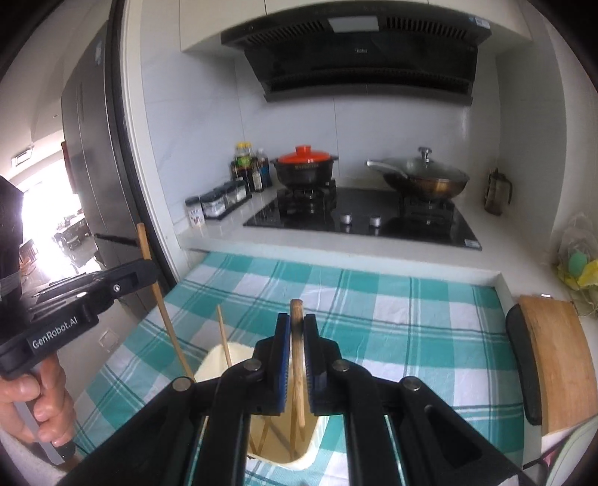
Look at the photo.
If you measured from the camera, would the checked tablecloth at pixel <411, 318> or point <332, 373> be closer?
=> point <332, 373>
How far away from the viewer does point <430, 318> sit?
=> approximately 41.5 centimetres
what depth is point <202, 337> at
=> approximately 44.9 centimetres
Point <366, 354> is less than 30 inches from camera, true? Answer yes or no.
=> yes
